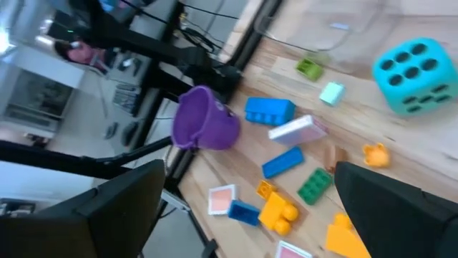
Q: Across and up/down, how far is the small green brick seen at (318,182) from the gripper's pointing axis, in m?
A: To line the gripper up with the small green brick seen at (318,182) in its own frame, it should move 0.148 m right and 0.175 m down.
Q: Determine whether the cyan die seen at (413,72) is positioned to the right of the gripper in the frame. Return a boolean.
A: true
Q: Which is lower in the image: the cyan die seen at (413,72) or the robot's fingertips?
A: The robot's fingertips are lower in the image.
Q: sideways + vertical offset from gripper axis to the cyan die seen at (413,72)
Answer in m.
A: To center the cyan die seen at (413,72) on the tool axis, the gripper moves 0.238 m right and 0.020 m up.
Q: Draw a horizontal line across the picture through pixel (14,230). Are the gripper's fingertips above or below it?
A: In the picture, the gripper's fingertips are above pixel (14,230).
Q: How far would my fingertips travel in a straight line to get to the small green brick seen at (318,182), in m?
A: The straight-line distance between the gripper tips and the small green brick seen at (318,182) is 0.345 m.
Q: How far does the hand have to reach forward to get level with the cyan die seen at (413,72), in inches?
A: The forward distance from the fingertips along the gripper's pointing direction to the cyan die seen at (413,72) is 8.8 in.
